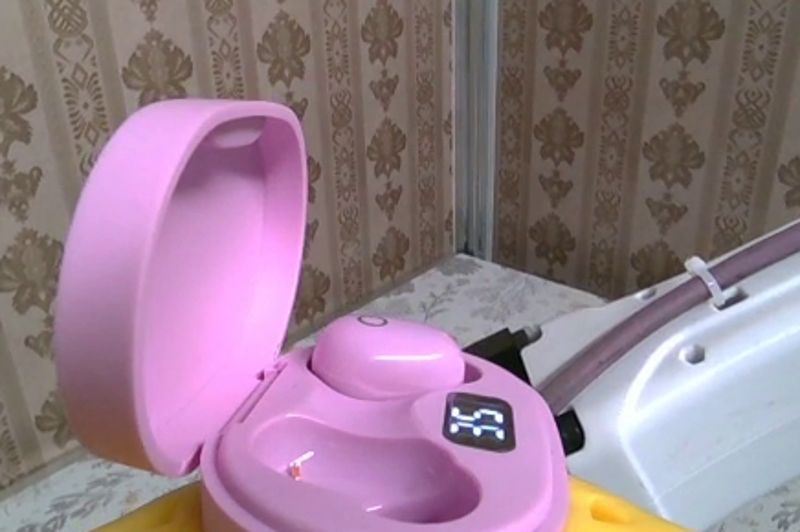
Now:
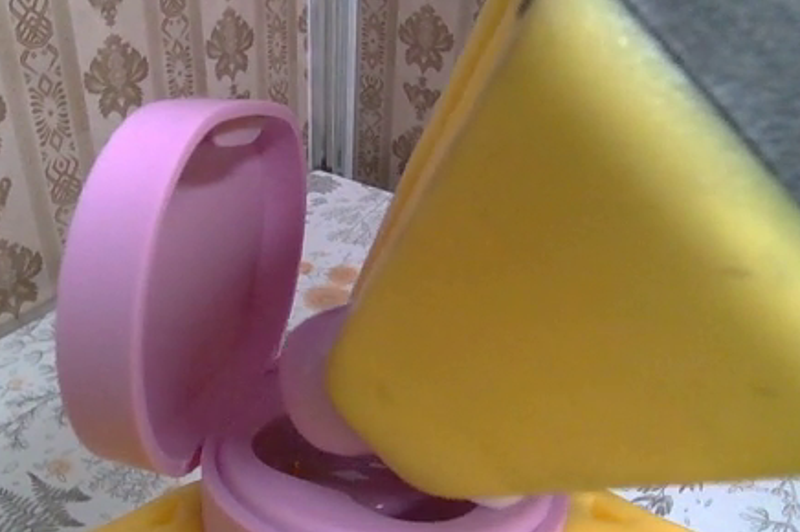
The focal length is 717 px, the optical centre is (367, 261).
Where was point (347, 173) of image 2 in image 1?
[487, 254]
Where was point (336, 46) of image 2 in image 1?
[477, 145]
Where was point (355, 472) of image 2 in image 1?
moved
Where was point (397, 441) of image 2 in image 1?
moved
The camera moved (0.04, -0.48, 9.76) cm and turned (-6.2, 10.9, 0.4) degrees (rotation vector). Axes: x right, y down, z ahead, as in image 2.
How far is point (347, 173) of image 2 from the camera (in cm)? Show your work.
Same point in image 1: (487, 254)
Lens distortion: small
Without the rotation = (487, 254) rotated by (6.2, -10.9, -0.4) degrees = (349, 176)
Disparity in y = 176 - 173 = 3 px, too small to triangulate
Depth ≈ 90.5 cm
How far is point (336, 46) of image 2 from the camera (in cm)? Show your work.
Same point in image 1: (477, 145)
Lens distortion: small
Without the rotation = (477, 145) rotated by (6.2, -10.9, -0.4) degrees = (339, 65)
Disparity in y = 65 - 46 = 19 px
Pixels from centre = 65 - 261 = -196 px
Depth = (focal length · move down - pixels from centre · move ahead) / disparity = (717 · (-0.48) - (-196) · 9.76) / 19 = (-344.16 - (-1912.96)) / 19 = 1568.8 / 19 = 82.6 cm
